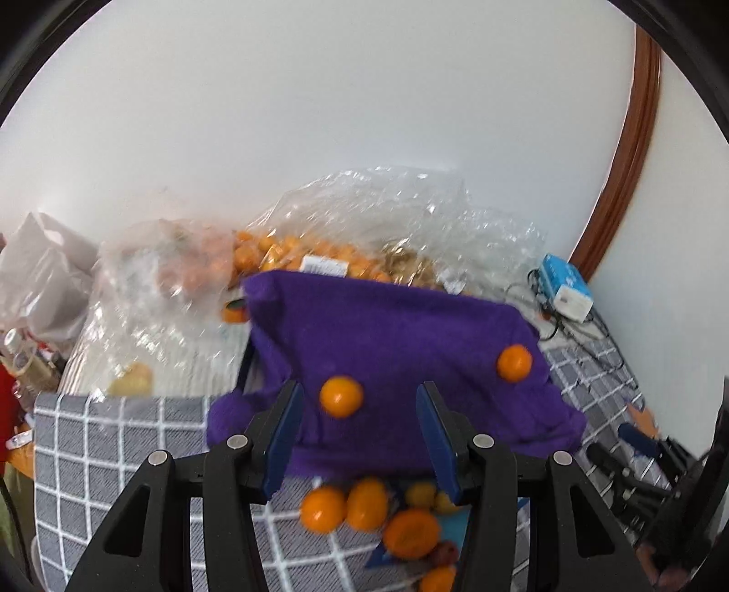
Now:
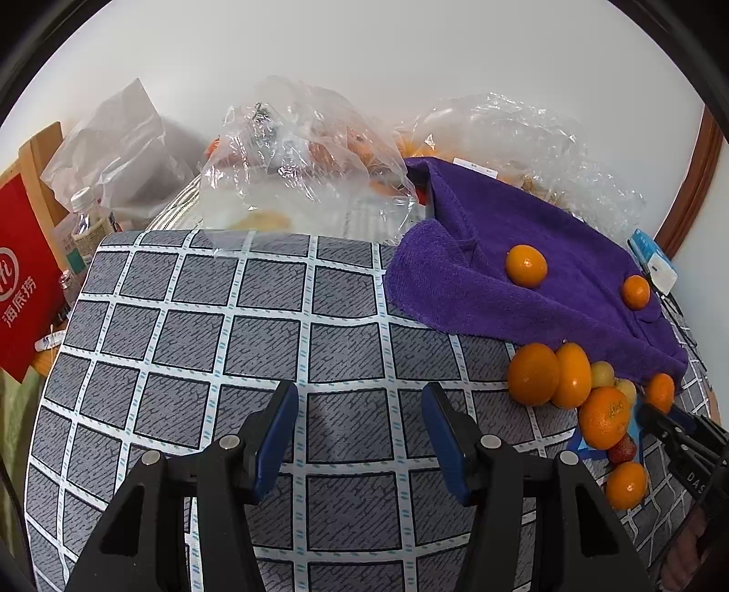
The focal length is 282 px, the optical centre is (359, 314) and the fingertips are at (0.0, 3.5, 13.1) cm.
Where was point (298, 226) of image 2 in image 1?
[157, 379]
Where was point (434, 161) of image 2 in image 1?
[268, 281]
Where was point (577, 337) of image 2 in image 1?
[378, 472]
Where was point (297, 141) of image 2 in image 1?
[149, 290]
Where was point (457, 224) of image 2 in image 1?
[270, 369]
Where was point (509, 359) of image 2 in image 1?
[312, 490]
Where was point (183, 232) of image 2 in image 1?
[82, 398]
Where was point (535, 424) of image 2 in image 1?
[336, 539]
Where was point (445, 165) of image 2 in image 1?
[285, 277]
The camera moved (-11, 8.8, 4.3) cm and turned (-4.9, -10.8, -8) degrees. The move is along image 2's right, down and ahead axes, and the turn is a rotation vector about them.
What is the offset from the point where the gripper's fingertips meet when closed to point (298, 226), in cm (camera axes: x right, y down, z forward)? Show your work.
Same point in image 1: (157, 379)
Lens distortion: too large to triangulate
Depth ~ 20.2 cm
Right of the camera ~ -4.6 cm
Down from the camera ~ -6.6 cm
From the fingertips = (right, down, depth) - fingertips = (-4.6, -6.6, 20.2) - (0.0, 3.5, 13.1) = (-4.6, -10.1, 7.1) cm
Between the fingers? no
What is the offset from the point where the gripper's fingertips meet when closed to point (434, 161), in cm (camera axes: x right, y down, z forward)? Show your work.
Same point in image 1: (268, 281)
Lens distortion: too large to triangulate
Depth ~ 26.1 cm
Right of the camera ~ 8.0 cm
Down from the camera ~ -16.3 cm
From the fingertips = (right, down, depth) - fingertips = (8.0, -16.3, 26.1) - (0.0, 3.5, 13.1) = (8.0, -19.8, 13.0) cm
Between the fingers? no
